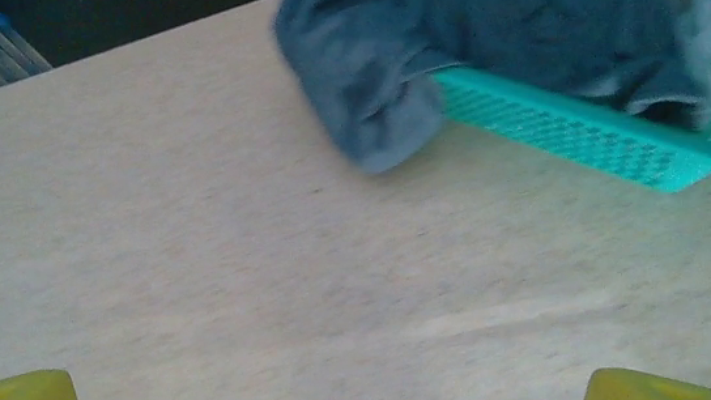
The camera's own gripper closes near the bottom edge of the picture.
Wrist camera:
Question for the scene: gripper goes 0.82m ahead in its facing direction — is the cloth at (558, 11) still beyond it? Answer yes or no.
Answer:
no
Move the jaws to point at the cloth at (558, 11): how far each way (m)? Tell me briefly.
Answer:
Roughly 0.174m right and 0.035m up.
